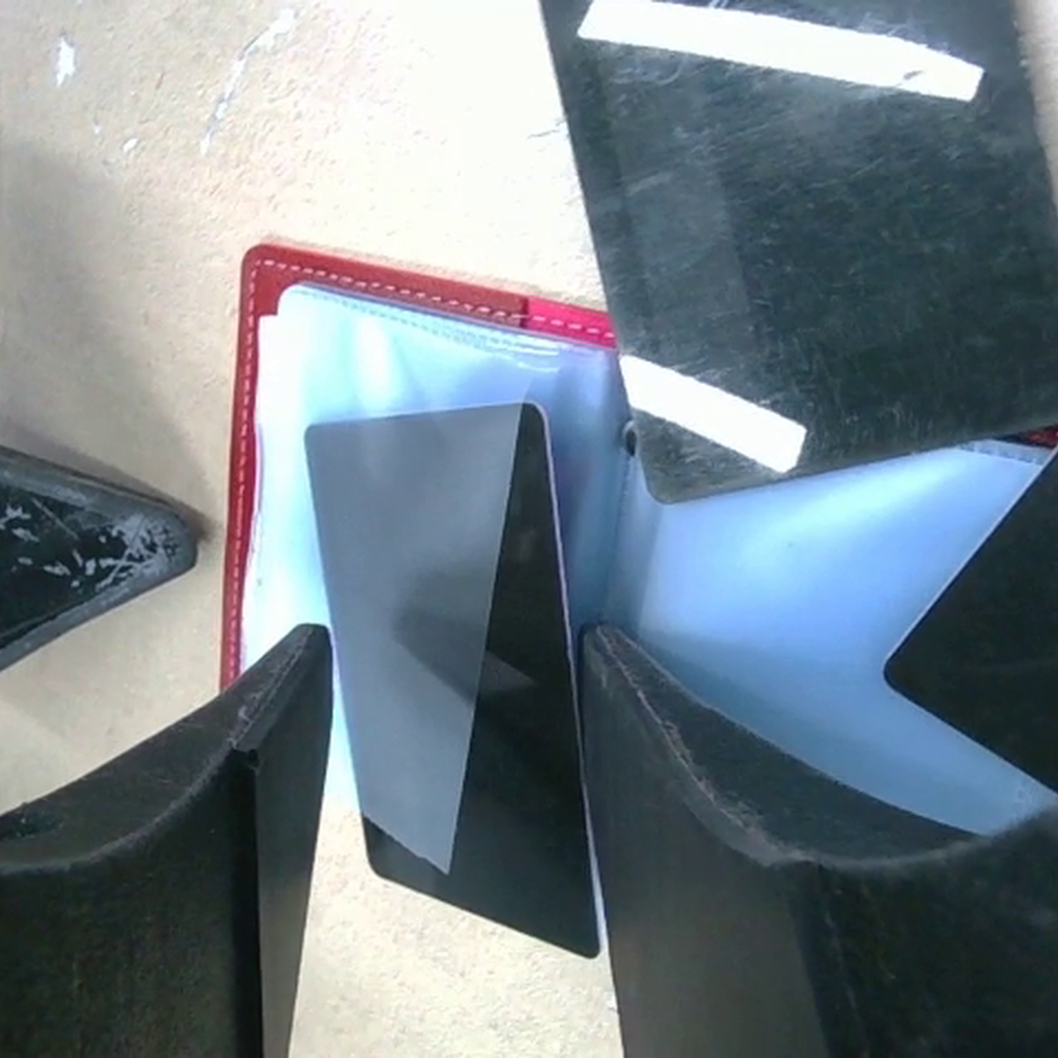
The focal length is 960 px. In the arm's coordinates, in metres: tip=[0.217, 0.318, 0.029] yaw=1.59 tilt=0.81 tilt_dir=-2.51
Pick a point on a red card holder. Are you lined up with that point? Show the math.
Red card holder: at (278, 265)
Spot straight below the gripper: (459, 638)
Error right in the image ~ -0.047 m
Error up in the image ~ 0.058 m
Image right, in the arm's axes = (cos(yaw), sin(yaw)) = (cos(1.59), sin(1.59)) = (-0.019, 1.000)
Image up, in the arm's axes = (-sin(yaw), cos(yaw)) = (-1.000, -0.019)
Move = error right * image right + error up * image up = -0.047 * (-0.019, 1.000) + 0.058 * (-1.000, -0.019) = (-0.057, -0.048) m
Goal = tip + move = (0.217, 0.318) + (-0.057, -0.048) = (0.160, 0.270) m
Distance to move = sqrt((-0.057)**2 + (-0.048)**2) = 0.075 m
Lined up (within 0.02 m)? 0.075 >= 0.02, so no
